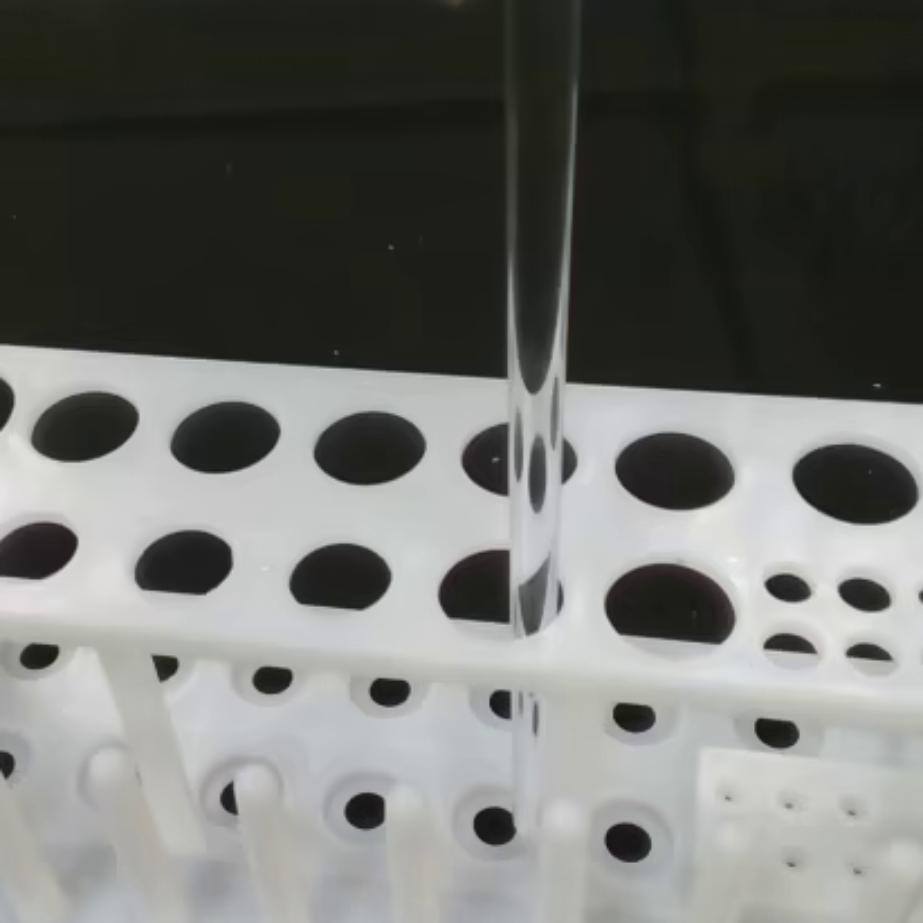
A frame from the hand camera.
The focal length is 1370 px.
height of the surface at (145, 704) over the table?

approximately 6.4 cm

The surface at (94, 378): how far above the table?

approximately 8.9 cm

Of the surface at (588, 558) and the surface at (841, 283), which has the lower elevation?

the surface at (841, 283)

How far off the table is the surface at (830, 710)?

approximately 8.8 cm

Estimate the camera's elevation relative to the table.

approximately 27.9 cm

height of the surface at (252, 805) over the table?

approximately 6.6 cm

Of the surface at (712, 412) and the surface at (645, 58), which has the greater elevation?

the surface at (712, 412)

